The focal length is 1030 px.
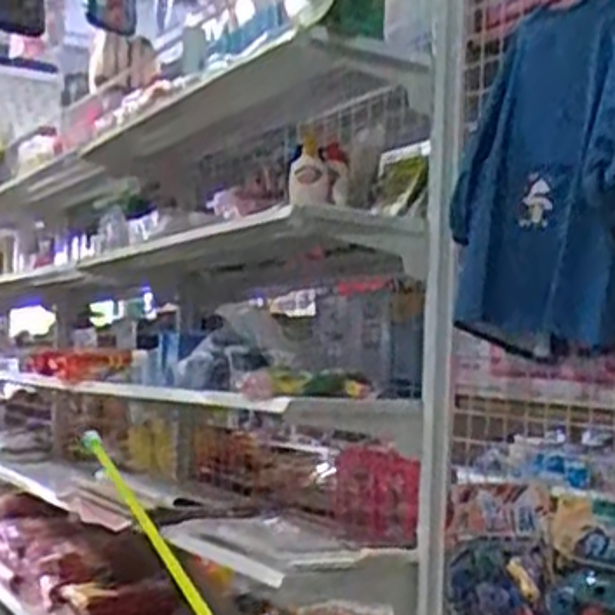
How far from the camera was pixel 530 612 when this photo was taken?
5.030 ft

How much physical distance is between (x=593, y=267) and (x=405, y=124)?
658 millimetres

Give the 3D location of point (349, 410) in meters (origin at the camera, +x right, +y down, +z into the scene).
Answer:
(0.074, 0.182, 1.814)

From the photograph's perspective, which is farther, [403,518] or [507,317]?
[403,518]

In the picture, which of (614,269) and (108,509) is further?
(108,509)

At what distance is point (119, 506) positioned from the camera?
2.316 m

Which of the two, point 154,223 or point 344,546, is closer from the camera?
point 344,546

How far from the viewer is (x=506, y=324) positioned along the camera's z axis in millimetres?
1602

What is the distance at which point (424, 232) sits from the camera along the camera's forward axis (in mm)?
1809

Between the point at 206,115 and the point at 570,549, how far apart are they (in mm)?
1314

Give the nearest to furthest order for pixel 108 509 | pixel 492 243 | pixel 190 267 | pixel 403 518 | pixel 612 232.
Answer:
pixel 612 232, pixel 492 243, pixel 403 518, pixel 108 509, pixel 190 267

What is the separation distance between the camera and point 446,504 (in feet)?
5.760

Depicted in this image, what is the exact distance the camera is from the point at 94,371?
2.638 metres

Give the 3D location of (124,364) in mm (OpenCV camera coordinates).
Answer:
(-469, 149, 2656)

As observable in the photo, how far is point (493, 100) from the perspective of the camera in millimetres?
1623

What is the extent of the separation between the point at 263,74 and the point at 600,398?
0.948 metres

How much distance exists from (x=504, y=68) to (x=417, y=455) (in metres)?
0.719

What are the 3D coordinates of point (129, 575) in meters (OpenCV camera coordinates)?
(-0.450, 0.678, 2.578)

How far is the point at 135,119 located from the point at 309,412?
1086mm

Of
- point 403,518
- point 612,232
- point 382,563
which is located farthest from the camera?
point 403,518

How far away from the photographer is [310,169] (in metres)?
1.904

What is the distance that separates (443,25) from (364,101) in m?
0.284

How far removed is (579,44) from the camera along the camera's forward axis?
4.923 feet
